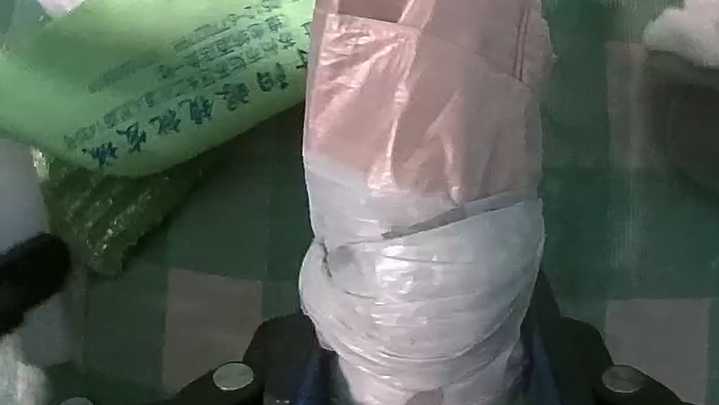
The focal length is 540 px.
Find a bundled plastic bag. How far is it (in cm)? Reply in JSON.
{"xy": [429, 34], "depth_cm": 8.2}
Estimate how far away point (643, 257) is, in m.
0.12
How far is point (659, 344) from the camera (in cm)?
12.0
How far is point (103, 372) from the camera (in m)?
0.13
